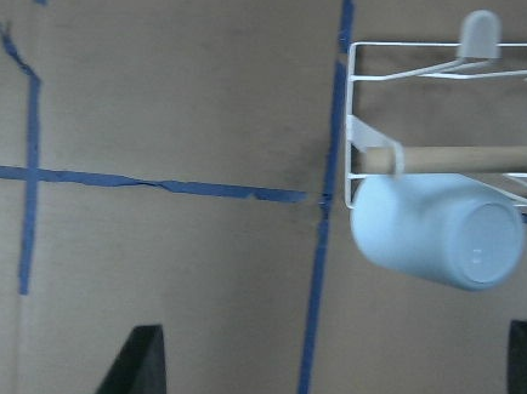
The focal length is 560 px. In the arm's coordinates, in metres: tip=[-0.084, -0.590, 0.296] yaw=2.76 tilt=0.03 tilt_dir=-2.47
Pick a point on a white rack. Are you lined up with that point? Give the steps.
White rack: pixel (482, 32)
Spot straight below the gripper: (302, 181)
Gap right in the image ≈ 0.091 m
Gap up in the image ≈ 0.102 m
Image right, in the arm's axes = (cos(yaw), sin(yaw)) = (cos(2.76), sin(2.76)) = (-0.928, 0.372)
Image up, in the arm's axes = (-sin(yaw), cos(yaw)) = (-0.372, -0.928)
Move = gap right · image right + gap up · image up = 0.091 · (-0.928, 0.372) + 0.102 · (-0.372, -0.928) = (-0.122, -0.061) m
Goal = tip + move = (-0.084, -0.590) + (-0.122, -0.061) = (-0.206, -0.651) m
Length of the move = √((-0.122)² + (-0.061)²) = 0.136 m
Lined up (within 0.02 m)? 0.136 ≥ 0.02, so no
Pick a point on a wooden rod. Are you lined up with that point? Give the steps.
Wooden rod: pixel (508, 160)
Spot straight below the gripper: (302, 181)
Gap right in the image ≈ 0.097 m
Gap up in the image ≈ 0.037 m
Image right, in the arm's axes = (cos(yaw), sin(yaw)) = (cos(2.76), sin(2.76)) = (-0.928, 0.372)
Image up, in the arm's axes = (-sin(yaw), cos(yaw)) = (-0.372, -0.928)
Move = gap right · image right + gap up · image up = 0.097 · (-0.928, 0.372) + 0.037 · (-0.372, -0.928) = (-0.104, 0.002) m
Goal = tip + move = (-0.084, -0.590) + (-0.104, 0.002) = (-0.188, -0.588) m
Length of the move = √((-0.104)² + 0.002²) = 0.104 m
Lined up (within 0.02 m)? 0.104 ≥ 0.02, so no
